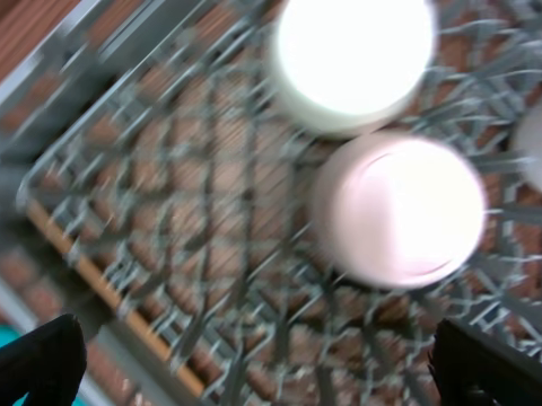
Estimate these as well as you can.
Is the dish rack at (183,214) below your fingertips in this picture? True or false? false
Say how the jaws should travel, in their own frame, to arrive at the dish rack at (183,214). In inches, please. left by 2.7 inches, down by 3.1 inches, forward by 9.0 inches
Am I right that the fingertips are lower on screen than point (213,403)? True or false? false
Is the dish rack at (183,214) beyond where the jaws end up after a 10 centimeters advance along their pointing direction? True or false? true
